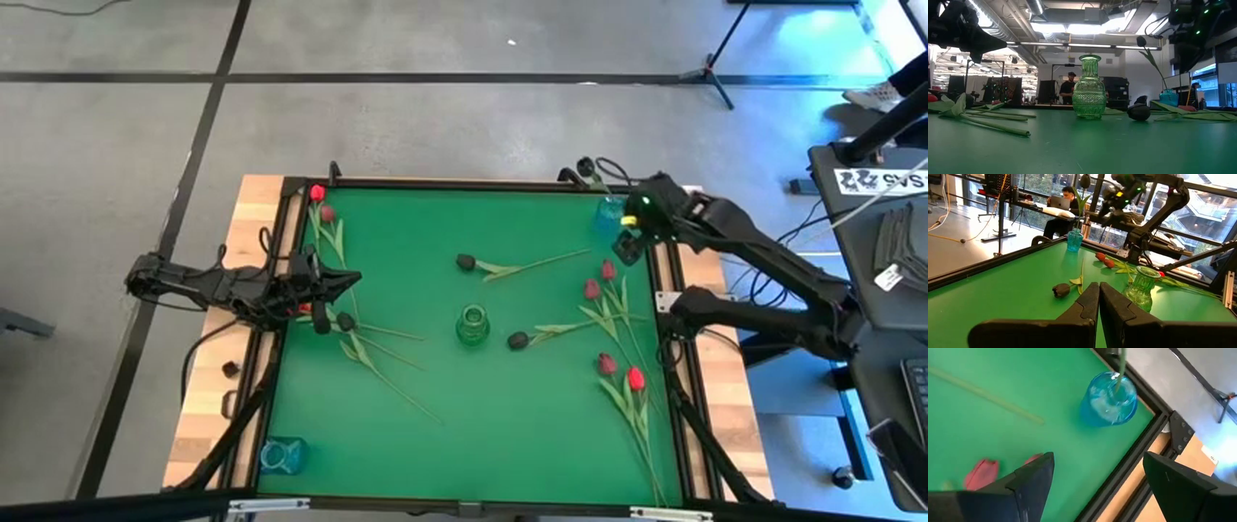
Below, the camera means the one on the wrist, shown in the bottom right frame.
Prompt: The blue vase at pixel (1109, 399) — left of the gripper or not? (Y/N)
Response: N

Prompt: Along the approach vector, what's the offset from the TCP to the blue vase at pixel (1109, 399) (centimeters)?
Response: The blue vase at pixel (1109, 399) is 11 cm ahead.

